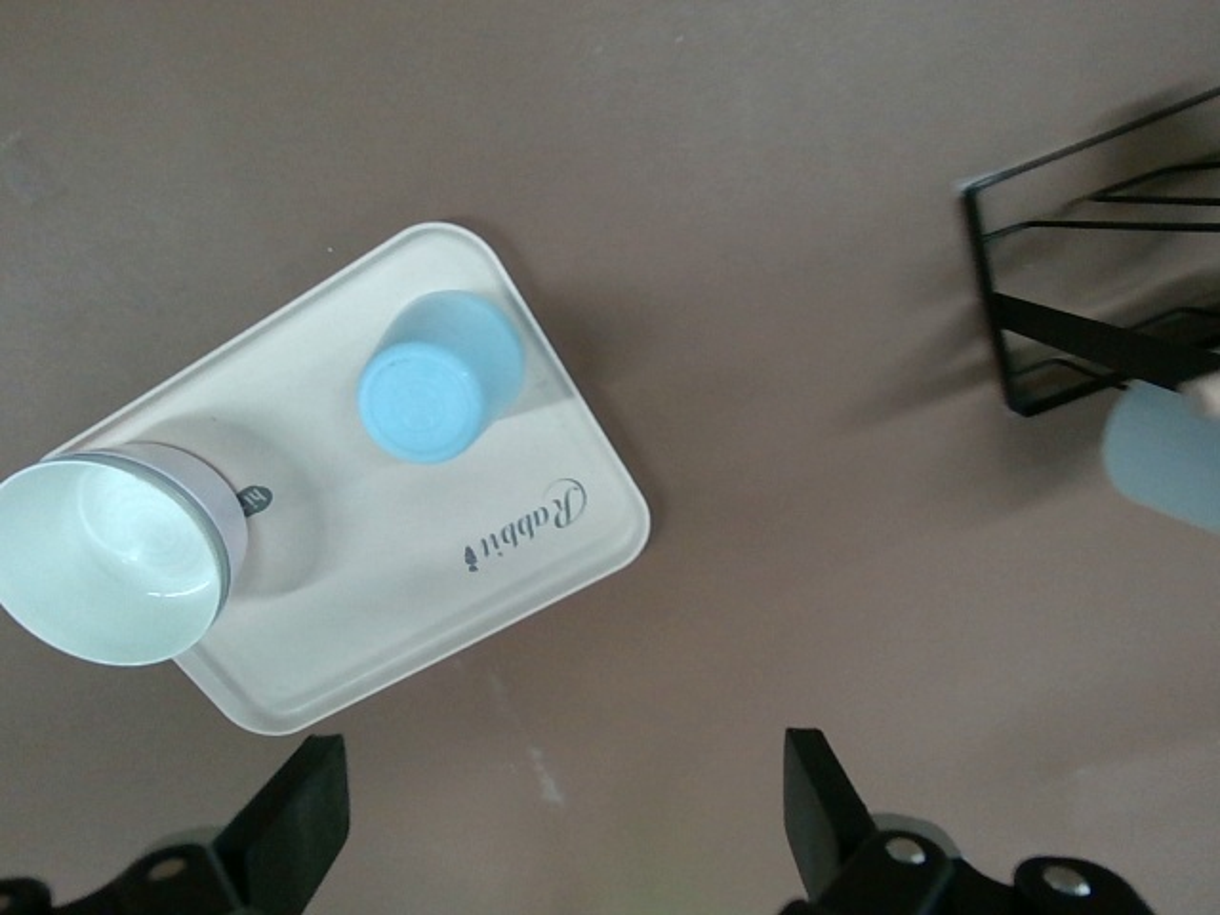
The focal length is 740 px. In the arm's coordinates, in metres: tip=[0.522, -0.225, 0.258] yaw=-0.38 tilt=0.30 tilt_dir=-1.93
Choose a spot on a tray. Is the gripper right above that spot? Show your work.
Tray: pixel (387, 563)
Spot straight below the gripper: (591, 395)
Gap right in the image ≈ -0.126 m
Gap up in the image ≈ -0.100 m
Image right, in the arm's axes = (cos(yaw), sin(yaw)) = (cos(-0.38), sin(-0.38)) = (0.929, -0.371)
Image up, in the arm's axes = (-sin(yaw), cos(yaw)) = (0.371, 0.929)
Move = gap right × image right + gap up × image up = -0.126 × (0.929, -0.371) + (-0.100) × (0.371, 0.929) = (-0.154, -0.046) m
Target = tip + move = (0.522, -0.225) + (-0.154, -0.046) = (0.368, -0.271) m
Distance to move = √((-0.154)² + (-0.046)²) = 0.161 m
Lined up (within 0.02 m)? 0.161 ≥ 0.02, so no
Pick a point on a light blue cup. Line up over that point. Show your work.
Light blue cup: pixel (443, 376)
Spot straight below the gripper: (591, 395)
Gap right in the image ≈ -0.061 m
Gap up in the image ≈ 0.037 m
Image right, in the arm's axes = (cos(yaw), sin(yaw)) = (cos(-0.38), sin(-0.38)) = (0.929, -0.371)
Image up, in the arm's axes = (-sin(yaw), cos(yaw)) = (0.371, 0.929)
Move = gap right × image right + gap up × image up = -0.061 × (0.929, -0.371) + 0.037 × (0.371, 0.929) = (-0.043, 0.057) m
Target = tip + move = (0.522, -0.225) + (-0.043, 0.057) = (0.479, -0.168) m
Distance to move = √((-0.043)² + 0.057²) = 0.071 m
Lined up before moving (within 0.02 m)? 0.071 ≥ 0.02, so no
